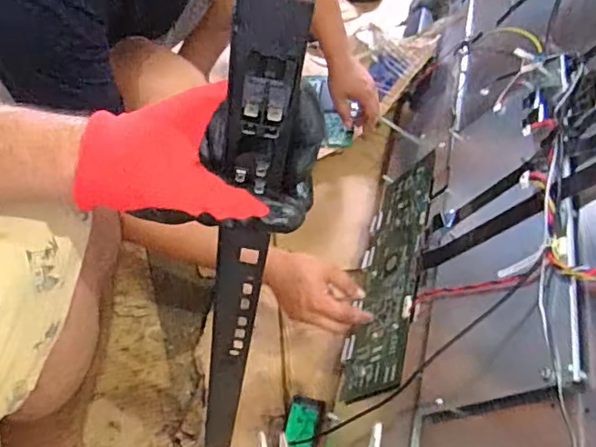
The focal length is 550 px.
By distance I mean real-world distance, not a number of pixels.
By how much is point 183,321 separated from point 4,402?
457 mm

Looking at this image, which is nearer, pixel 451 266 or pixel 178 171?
pixel 178 171

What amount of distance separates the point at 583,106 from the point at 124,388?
2.300ft

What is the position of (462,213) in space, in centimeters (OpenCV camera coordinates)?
(20.6, -1.3, 69.2)

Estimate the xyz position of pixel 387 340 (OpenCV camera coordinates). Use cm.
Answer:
(11.4, 14.9, 70.2)

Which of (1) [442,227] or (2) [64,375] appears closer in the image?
(2) [64,375]

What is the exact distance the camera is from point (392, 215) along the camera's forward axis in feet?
2.87

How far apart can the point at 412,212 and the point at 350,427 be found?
0.32 m

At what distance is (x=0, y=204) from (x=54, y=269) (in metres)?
0.06

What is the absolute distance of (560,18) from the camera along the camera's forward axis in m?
0.78

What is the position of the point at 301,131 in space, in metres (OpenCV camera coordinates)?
(0.002, -0.052, 0.308)

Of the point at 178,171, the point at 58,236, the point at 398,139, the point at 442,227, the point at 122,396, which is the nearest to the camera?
the point at 178,171

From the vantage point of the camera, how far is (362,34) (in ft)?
3.95

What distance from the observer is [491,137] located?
0.88 m

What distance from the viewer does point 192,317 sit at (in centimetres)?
86.9

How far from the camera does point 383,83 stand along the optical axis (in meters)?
1.07

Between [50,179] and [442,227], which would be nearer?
[50,179]

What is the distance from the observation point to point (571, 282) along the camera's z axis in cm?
48.8

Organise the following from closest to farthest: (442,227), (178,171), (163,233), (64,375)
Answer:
(178,171)
(64,375)
(163,233)
(442,227)

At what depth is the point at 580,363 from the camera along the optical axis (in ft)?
1.45

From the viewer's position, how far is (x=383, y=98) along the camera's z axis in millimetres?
1054

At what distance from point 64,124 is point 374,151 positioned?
80.6 centimetres

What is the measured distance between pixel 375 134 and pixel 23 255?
81.9cm
